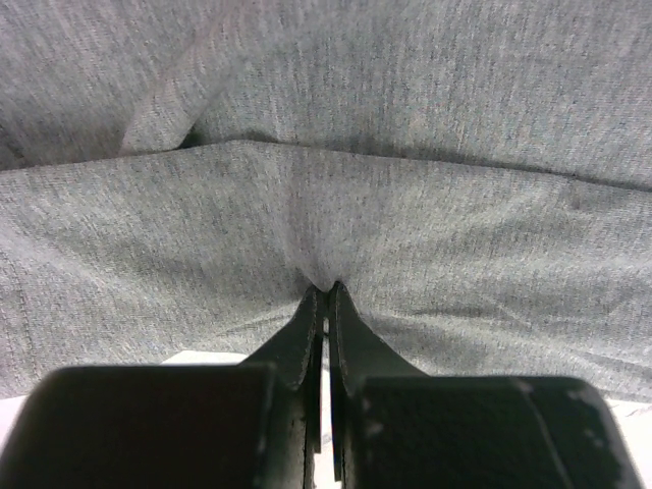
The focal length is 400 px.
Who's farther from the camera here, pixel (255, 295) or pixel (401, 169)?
pixel (255, 295)
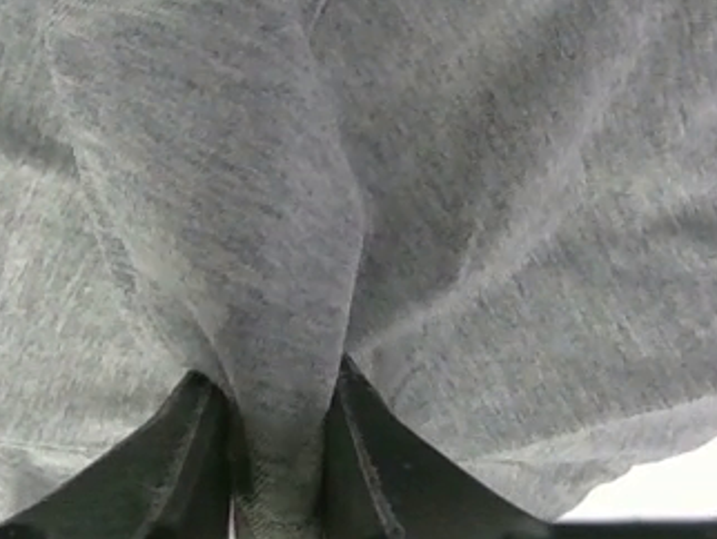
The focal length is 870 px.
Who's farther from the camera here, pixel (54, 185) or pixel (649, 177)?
pixel (649, 177)
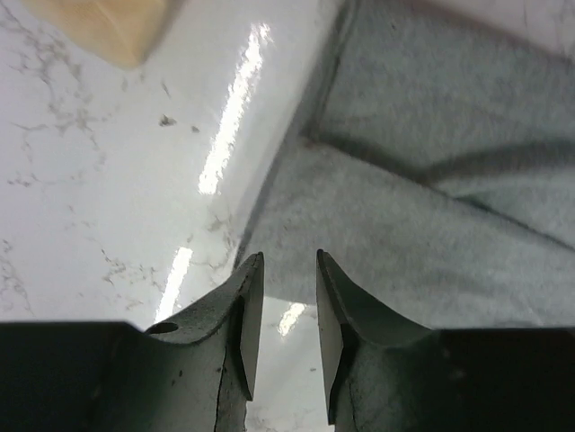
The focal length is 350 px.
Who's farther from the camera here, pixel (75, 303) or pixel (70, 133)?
pixel (75, 303)
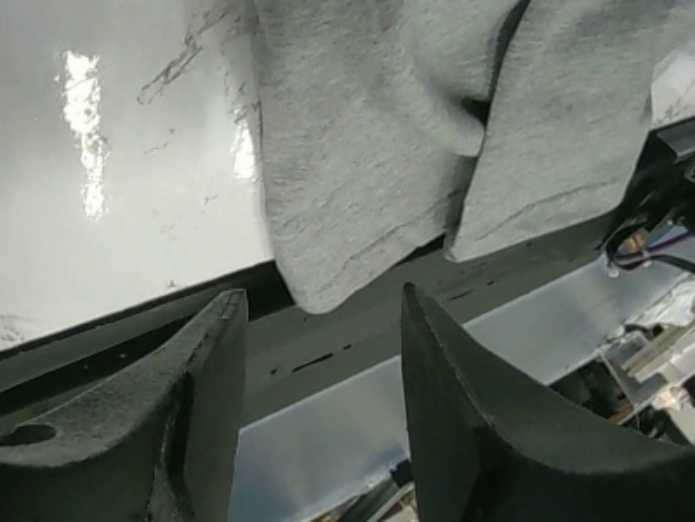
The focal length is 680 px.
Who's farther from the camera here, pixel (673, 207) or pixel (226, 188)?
pixel (673, 207)
